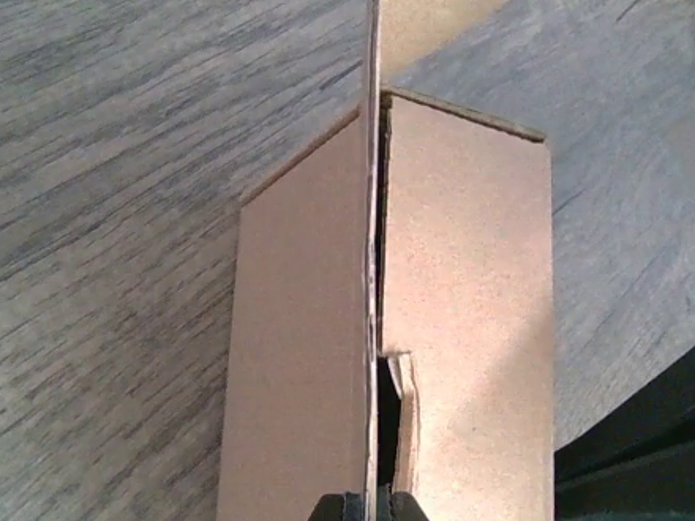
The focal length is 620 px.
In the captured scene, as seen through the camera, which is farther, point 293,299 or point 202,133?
point 202,133

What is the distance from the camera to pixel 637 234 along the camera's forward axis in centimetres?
32.3

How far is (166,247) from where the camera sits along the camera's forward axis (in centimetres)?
20.2

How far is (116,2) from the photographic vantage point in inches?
8.07

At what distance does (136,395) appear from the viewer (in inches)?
7.54

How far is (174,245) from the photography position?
20.4 cm

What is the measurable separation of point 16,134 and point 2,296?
0.156ft

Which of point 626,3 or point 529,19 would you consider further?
point 626,3

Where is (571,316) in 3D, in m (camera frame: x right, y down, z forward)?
(0.107, 0.027, 0.291)

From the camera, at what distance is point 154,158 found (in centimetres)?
20.4

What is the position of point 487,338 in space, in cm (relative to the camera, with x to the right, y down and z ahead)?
(3.1, 1.7, 13.5)

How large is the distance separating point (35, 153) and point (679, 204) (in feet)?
1.054

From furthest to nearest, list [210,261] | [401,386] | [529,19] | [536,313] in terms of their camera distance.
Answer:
[529,19]
[210,261]
[536,313]
[401,386]

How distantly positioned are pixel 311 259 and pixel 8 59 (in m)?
0.112

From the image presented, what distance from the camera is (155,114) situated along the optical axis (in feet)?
0.678

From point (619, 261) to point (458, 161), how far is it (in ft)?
0.685

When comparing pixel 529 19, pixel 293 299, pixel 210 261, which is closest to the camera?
pixel 293 299

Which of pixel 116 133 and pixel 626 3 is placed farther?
pixel 626 3

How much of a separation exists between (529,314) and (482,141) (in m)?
0.042

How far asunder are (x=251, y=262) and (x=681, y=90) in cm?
29.3

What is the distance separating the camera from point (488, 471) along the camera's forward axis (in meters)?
0.129

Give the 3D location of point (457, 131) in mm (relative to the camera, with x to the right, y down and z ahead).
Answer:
(25, -29, 142)

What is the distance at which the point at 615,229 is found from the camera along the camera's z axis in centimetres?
31.4
